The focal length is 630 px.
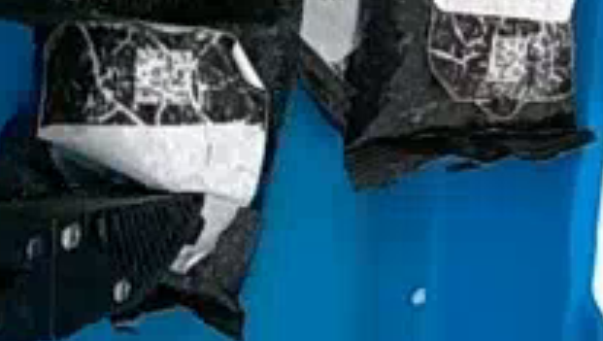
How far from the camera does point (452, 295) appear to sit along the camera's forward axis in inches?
10.29

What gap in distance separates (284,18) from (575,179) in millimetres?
116

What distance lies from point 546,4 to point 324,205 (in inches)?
4.52

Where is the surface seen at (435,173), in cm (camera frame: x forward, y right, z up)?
(26.0, 5.6, -0.1)

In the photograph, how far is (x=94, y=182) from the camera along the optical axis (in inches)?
6.81

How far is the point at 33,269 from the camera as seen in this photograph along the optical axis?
0.124 m

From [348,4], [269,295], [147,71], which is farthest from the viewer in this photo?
[269,295]

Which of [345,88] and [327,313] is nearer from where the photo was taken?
[345,88]

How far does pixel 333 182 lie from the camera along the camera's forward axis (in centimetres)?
25.1

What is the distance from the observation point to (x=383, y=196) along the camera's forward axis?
0.260 meters

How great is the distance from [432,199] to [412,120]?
9.2 cm

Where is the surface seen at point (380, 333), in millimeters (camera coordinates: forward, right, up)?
(270, 34, -68)

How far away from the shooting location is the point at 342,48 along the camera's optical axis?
19.1 centimetres

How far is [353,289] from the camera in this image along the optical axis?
26.3cm

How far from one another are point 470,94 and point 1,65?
0.443ft

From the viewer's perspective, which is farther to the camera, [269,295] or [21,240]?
[269,295]

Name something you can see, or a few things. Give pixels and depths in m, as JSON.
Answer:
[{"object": "crumpled black packet", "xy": [158, 85], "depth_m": 0.163}]

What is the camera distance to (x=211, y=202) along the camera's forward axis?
0.178 m
